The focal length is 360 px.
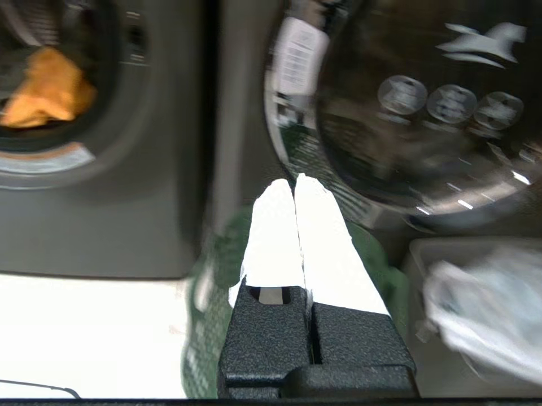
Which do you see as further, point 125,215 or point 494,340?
point 125,215

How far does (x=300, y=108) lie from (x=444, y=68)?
7.85 inches

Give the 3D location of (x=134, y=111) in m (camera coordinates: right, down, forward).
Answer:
(-0.228, -0.151, 0.598)

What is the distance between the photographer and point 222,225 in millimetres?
749

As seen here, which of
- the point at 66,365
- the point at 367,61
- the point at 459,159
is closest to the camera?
the point at 367,61

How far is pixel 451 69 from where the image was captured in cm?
49.7

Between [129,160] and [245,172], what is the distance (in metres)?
0.205

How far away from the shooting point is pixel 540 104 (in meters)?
0.534

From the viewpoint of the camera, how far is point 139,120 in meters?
0.594

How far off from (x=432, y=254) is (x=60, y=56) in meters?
0.804

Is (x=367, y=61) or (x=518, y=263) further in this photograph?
(x=518, y=263)

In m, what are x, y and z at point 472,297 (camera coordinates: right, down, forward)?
(0.314, 0.148, 0.576)

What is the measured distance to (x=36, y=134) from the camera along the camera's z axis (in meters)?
0.662

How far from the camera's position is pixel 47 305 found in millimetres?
806

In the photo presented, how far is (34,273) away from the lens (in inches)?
33.20

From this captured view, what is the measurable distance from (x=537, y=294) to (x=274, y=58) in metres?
0.558

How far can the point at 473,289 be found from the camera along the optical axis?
0.579 metres
